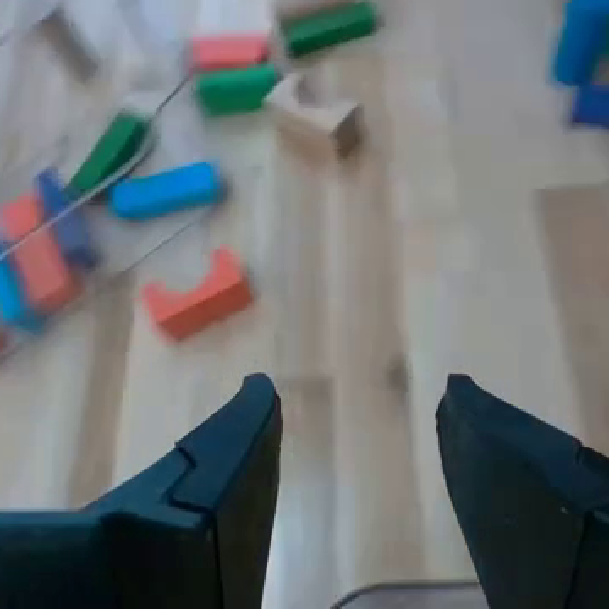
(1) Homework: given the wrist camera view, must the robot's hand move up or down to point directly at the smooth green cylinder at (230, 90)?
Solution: Head up to aim at the smooth green cylinder at (230, 90).
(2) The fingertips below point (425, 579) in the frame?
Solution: No.
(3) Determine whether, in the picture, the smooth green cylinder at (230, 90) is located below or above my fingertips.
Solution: The smooth green cylinder at (230, 90) appears above the fingertips in the picture.
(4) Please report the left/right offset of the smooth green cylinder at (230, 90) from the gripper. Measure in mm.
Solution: Something like 67 mm left.
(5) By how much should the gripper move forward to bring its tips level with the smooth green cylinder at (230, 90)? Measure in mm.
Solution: The smooth green cylinder at (230, 90): 334 mm.
